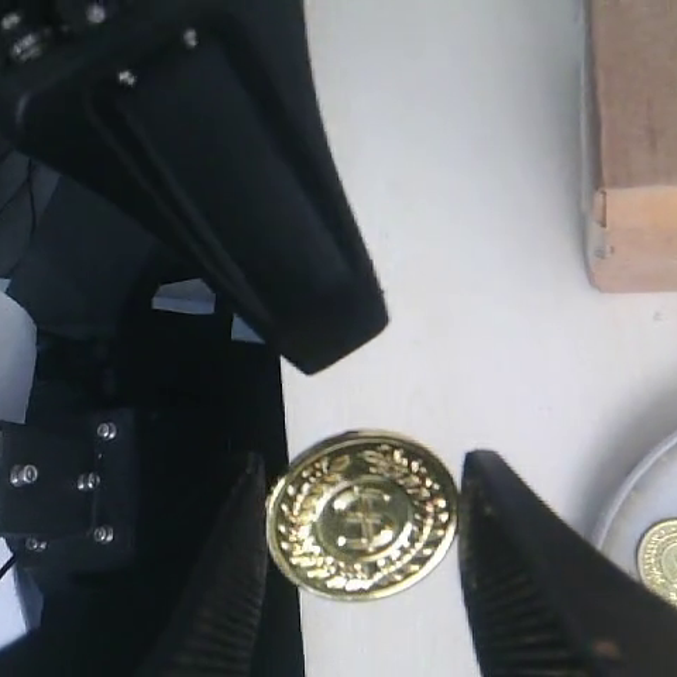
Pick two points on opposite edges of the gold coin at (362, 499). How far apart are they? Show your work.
True span ≈ 3.0 cm
Opposite edges: (362, 432), (362, 598)
Span in the image = 598 − 432 = 166 px
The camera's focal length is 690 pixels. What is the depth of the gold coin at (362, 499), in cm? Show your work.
Distance = focal length × true span ÷ span in the image = 690 × 3.0 ÷ 166 = 12.5 cm
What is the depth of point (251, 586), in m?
0.11
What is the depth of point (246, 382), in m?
0.47
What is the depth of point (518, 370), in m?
0.32
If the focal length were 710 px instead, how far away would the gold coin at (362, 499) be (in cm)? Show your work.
Distance = focal length × true span ÷ span in the image = 710 × 3.0 ÷ 166 = 12.8 cm
